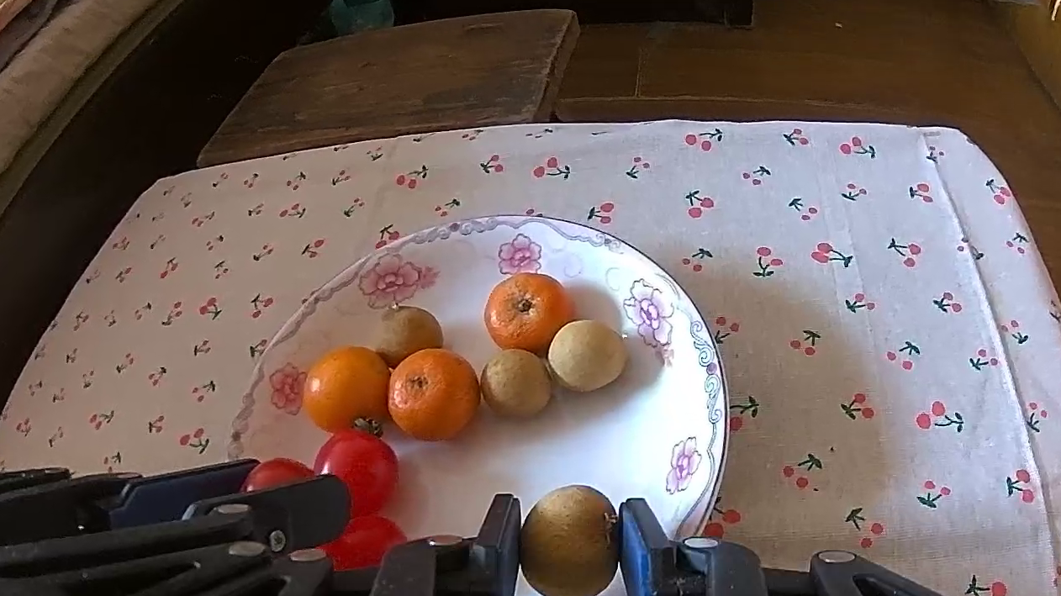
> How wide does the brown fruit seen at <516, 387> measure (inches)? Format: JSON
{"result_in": 1.0}
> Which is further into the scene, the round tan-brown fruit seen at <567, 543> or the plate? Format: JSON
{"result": "plate"}
